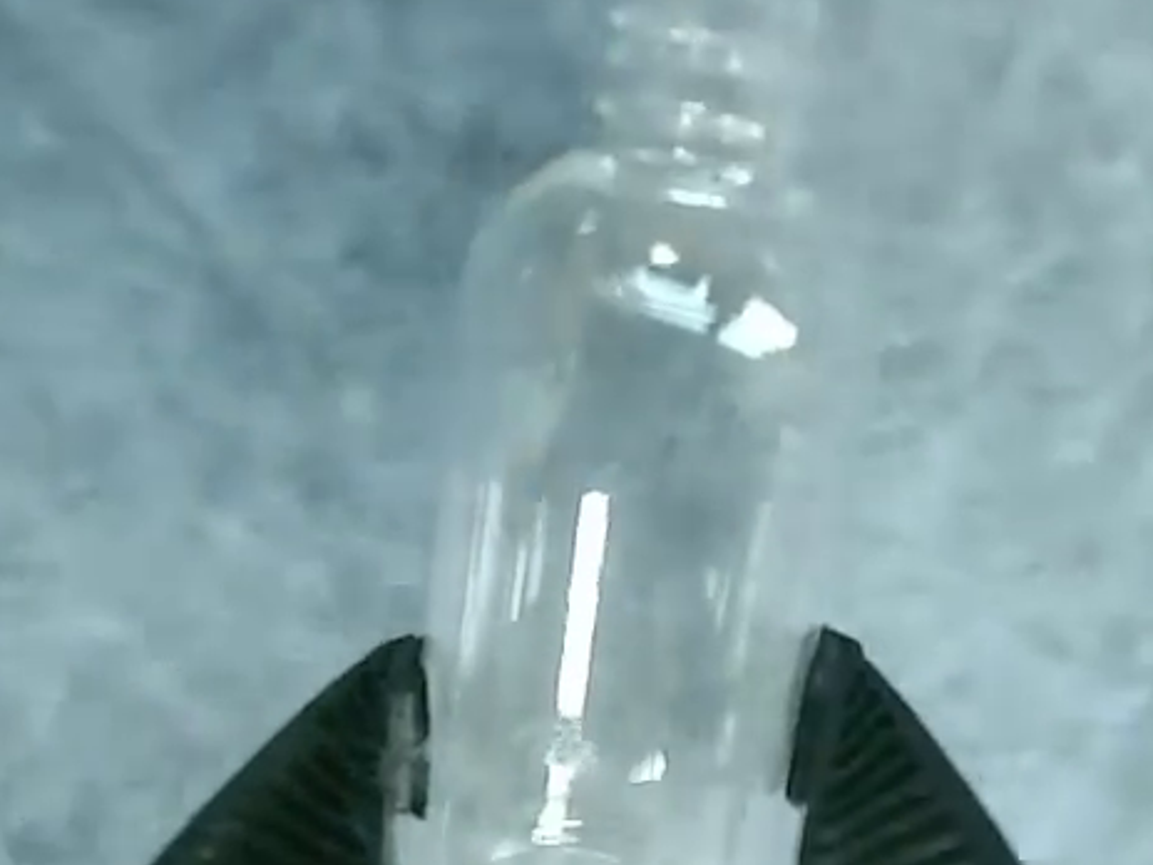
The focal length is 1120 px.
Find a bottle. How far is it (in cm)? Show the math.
Location: (612, 687)
Edges: (445, 506), (768, 520)
Span in pixels = √((768 - 445)² + (520 - 506)²) = 323 px
True span ≈ 3.8 cm
Distance = focal length · true span / span in pixels = 1120 · 3.8 / 323 = 13.2 cm
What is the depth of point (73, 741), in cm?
14.3
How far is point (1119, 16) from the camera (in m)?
0.12
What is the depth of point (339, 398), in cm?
13.1
